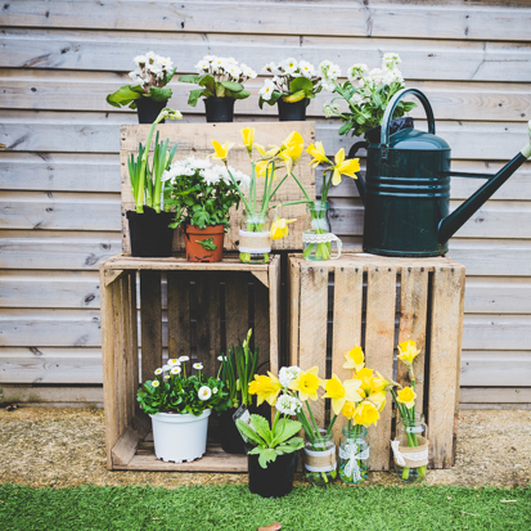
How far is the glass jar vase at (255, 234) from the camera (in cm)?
210.5
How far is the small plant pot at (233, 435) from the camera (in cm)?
225.8
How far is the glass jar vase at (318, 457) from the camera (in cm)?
207.2
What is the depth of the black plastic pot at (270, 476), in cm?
196.9
